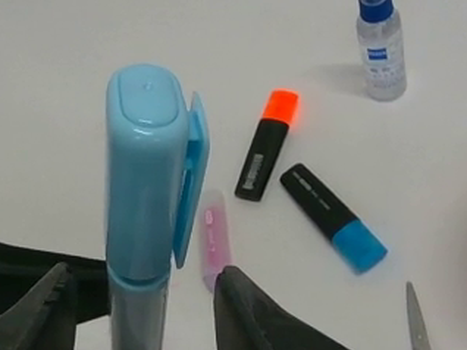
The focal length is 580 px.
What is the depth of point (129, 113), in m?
0.10
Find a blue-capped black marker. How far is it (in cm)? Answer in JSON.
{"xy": [353, 240], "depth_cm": 42.1}
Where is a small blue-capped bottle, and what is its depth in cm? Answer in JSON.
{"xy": [378, 16], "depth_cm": 41.0}
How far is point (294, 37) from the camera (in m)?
0.56
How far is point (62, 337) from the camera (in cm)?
12.4
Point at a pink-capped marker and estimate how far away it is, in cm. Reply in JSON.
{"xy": [215, 240], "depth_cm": 47.3}
